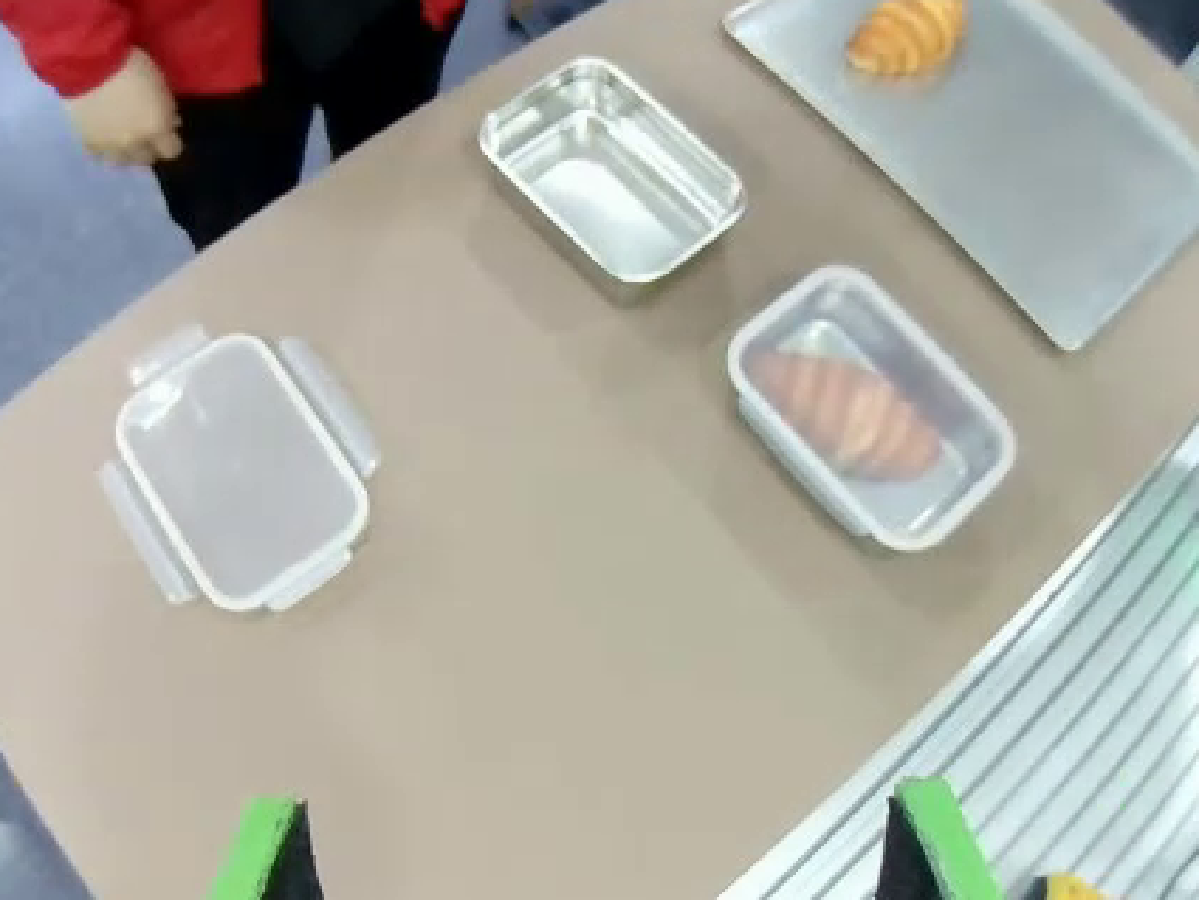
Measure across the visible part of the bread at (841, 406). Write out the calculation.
Physical size ≈ 13.4 cm
Opposite edges: (779, 350), (916, 475)
Size in the image = √((916 − 779)² + (475 − 350)²) = 185 px
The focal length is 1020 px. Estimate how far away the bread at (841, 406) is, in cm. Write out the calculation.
Distance from the camera = focal length × physical size / size in the image = 1020 × 13.4 / 185 = 73.9 cm
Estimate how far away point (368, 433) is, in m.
0.692
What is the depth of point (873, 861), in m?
0.772
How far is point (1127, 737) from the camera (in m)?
0.812
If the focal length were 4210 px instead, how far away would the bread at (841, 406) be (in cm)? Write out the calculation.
Distance from the camera = focal length × physical size / size in the image = 4210 × 13.4 / 185 = 304.9 cm
